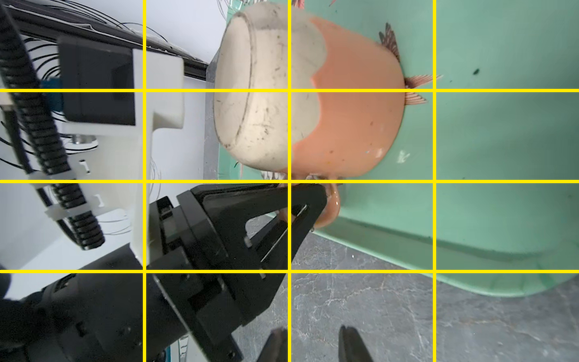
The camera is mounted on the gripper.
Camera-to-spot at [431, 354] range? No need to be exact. 14 cm
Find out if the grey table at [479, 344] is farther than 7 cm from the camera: yes
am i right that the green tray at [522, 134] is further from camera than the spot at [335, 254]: no
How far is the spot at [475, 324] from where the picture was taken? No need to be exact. 12 cm
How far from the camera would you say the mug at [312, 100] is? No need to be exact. 14 cm
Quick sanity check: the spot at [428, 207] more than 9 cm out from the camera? yes
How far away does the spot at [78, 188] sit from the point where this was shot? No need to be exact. 12 cm
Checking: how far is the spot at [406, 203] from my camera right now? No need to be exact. 16 cm
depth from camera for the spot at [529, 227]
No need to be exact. 11 cm
